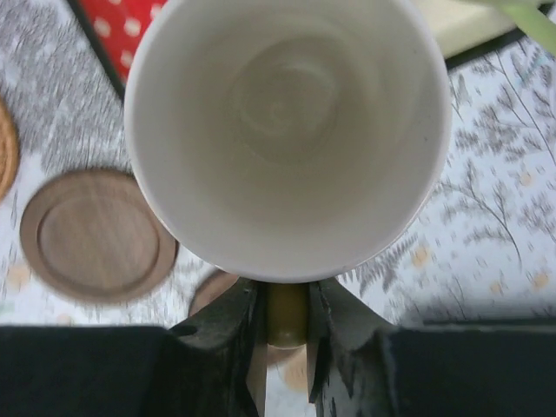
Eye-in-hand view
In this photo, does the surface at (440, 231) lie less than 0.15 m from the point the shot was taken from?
No
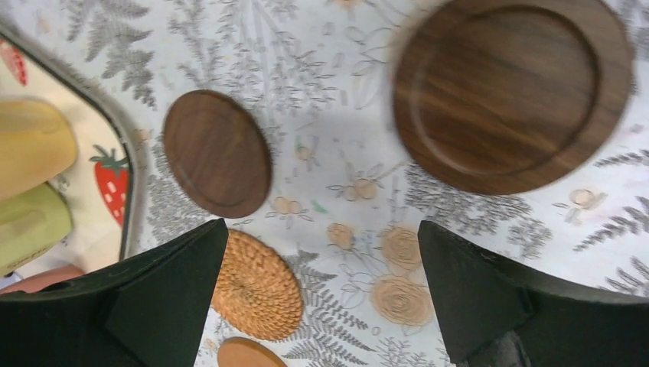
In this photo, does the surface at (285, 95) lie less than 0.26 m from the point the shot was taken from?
Yes
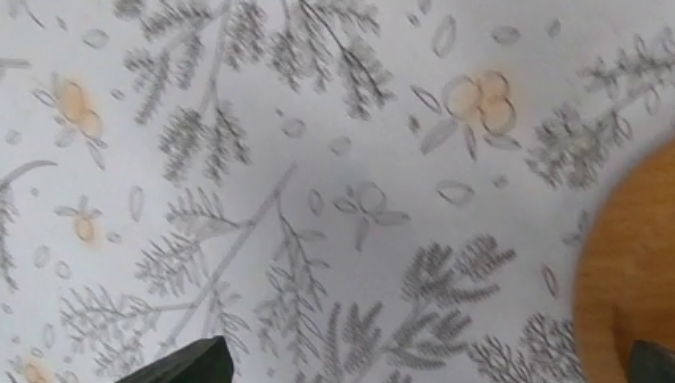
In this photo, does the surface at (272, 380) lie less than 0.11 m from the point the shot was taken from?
No
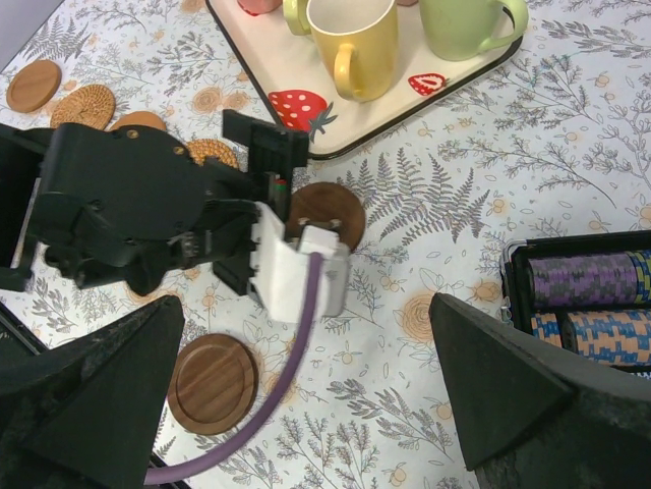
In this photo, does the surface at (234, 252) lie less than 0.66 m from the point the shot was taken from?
Yes
